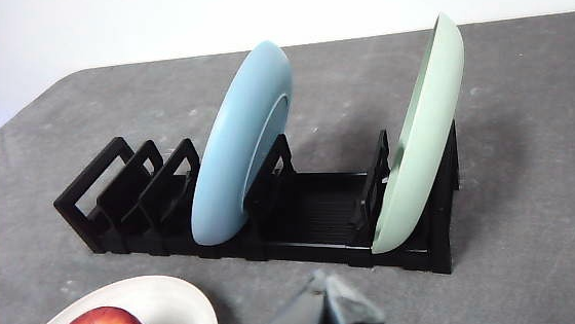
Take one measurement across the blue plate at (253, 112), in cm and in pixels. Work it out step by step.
True size: about 18.1 cm
Opposite edges: (199, 242), (281, 50)
Apparent size = sqrt((281 - 199)^2 + (242 - 50)^2) = 209 px
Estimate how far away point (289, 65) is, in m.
0.43
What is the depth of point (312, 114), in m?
0.65
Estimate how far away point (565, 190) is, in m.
0.43
